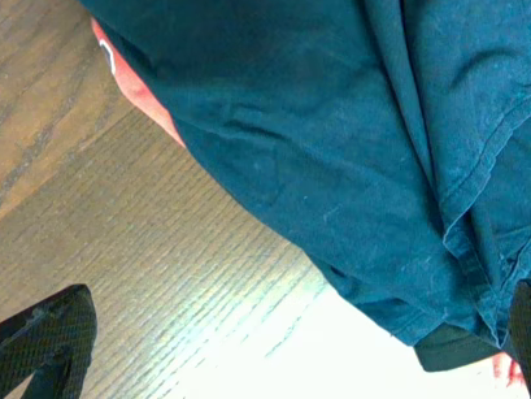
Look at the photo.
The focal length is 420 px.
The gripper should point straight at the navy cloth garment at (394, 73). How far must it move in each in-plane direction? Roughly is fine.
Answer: right 0.05 meters, up 0.02 meters
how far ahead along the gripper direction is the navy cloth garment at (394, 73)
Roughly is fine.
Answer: 0.14 meters
